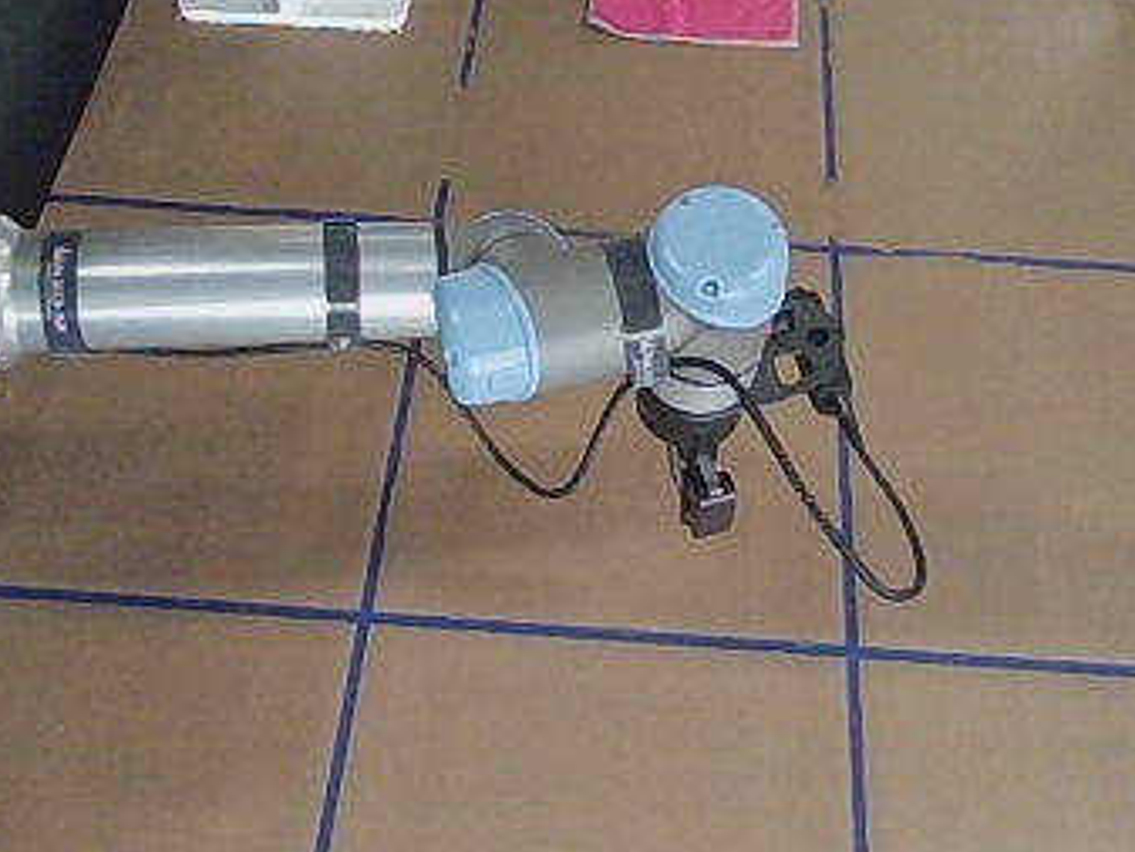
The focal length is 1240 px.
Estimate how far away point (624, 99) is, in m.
1.35
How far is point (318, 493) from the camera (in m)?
1.08
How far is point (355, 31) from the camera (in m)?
1.40
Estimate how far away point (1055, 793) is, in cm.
94.3
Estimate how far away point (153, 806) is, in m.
0.94
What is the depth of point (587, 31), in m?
1.41
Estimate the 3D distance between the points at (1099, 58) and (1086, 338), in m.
0.38
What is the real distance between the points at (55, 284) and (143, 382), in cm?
44.5
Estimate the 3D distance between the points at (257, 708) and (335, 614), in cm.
9.2
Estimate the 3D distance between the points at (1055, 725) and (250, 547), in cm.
66.9
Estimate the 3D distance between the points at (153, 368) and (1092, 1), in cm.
110.5
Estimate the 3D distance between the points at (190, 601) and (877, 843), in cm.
57.6
